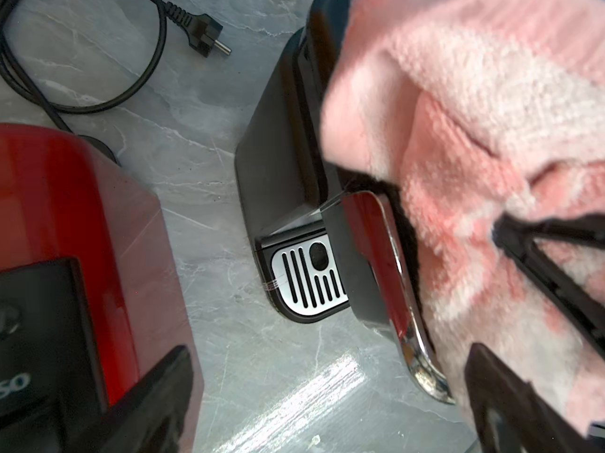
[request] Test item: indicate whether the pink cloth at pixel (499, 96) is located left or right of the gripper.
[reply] Right.
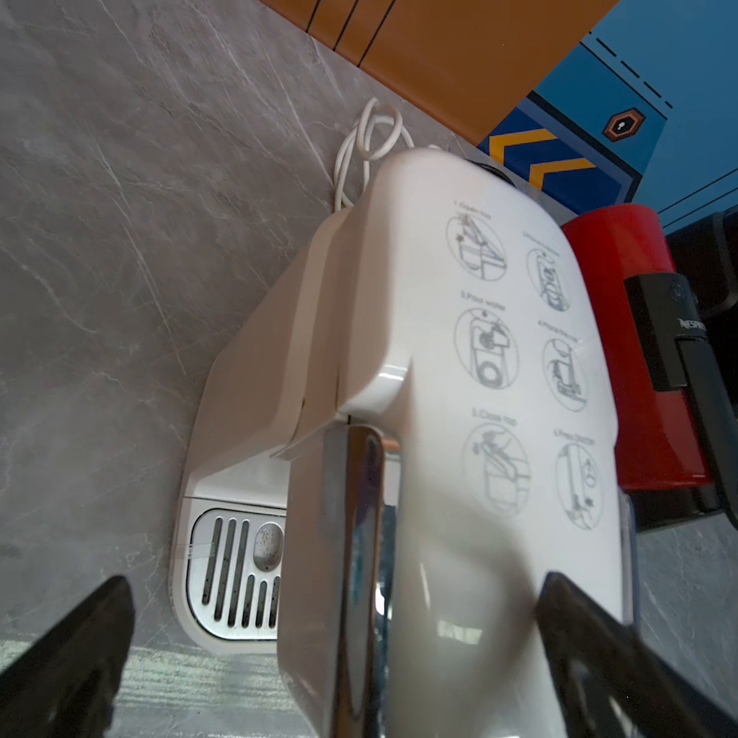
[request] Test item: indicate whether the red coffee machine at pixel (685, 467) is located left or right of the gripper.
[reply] Right.
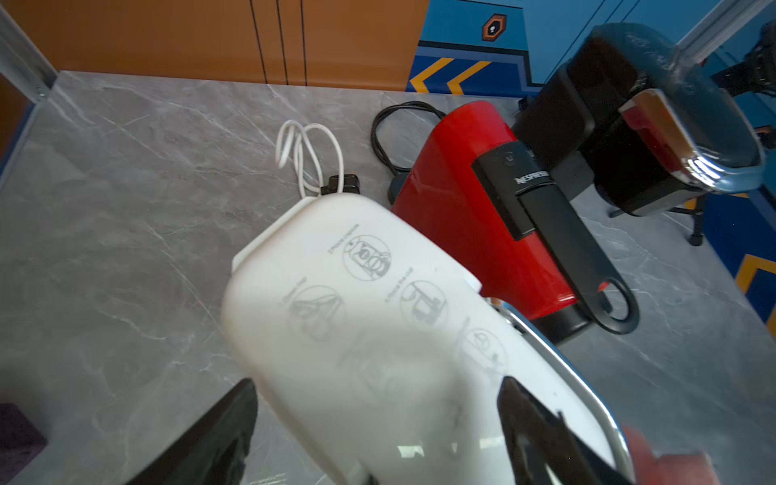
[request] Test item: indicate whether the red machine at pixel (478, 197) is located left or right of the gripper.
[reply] Right.
